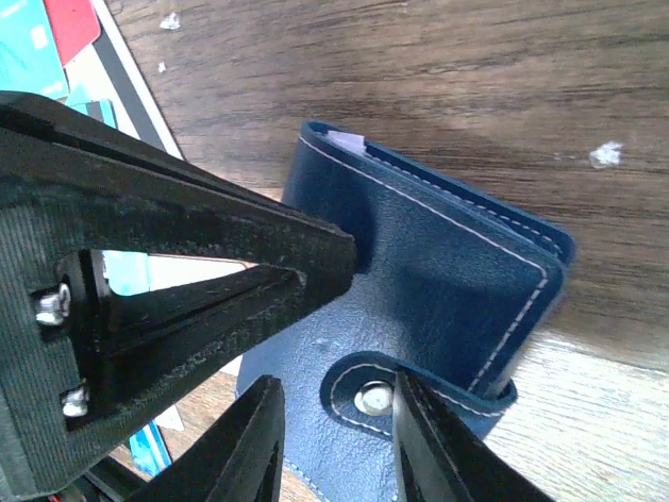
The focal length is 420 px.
Which of the point at (386,168) or the point at (176,206) is the shorter distance from the camera?
(A) the point at (176,206)
(B) the point at (386,168)
Answer:
A
How far is the point at (296,95) from me, looking through this camera?
(A) 61 mm
(B) 30 mm
(C) 124 mm
Answer:
C
Estimate the distance from the camera to the point at (82,162).
(A) 125 mm
(B) 66 mm
Answer:
B
What distance separates the point at (371,101) from the camera?
(A) 43 mm
(B) 26 mm
(C) 112 mm
(D) 69 mm
Answer:
C
How far is the point at (652,382) from where the picture was taken?
(A) 95 mm
(B) 187 mm
Answer:
A
Please tell me the depth of the point at (572,362) as seen from the camera.
(A) 104 mm
(B) 200 mm
Answer:
A
